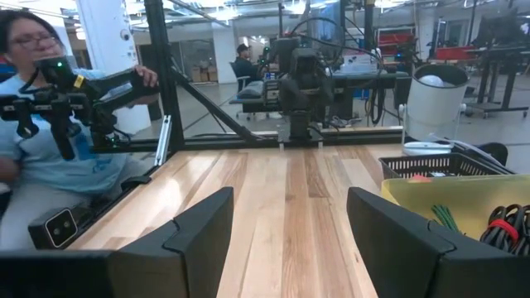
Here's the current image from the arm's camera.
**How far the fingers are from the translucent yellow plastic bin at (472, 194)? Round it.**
About 41 centimeters

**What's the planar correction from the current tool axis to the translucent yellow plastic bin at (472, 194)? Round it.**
Right: 29 centimeters, down: 14 centimeters

